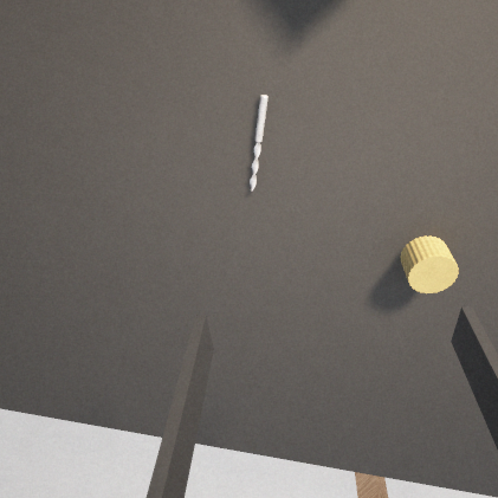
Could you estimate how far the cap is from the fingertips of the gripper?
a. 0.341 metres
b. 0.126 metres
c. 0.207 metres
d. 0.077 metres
b.
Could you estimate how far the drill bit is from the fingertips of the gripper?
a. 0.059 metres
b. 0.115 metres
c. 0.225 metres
b.
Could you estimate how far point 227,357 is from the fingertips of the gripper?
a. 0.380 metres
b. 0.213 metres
b.
